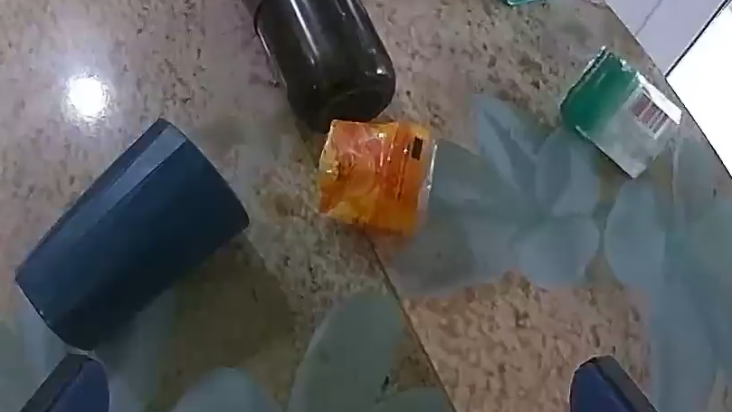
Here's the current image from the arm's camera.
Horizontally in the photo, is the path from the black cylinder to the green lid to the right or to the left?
Right.
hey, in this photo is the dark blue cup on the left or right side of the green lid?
Left.
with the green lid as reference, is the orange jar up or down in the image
Down.
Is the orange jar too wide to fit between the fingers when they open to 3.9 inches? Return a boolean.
False
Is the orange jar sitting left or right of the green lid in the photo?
Left.
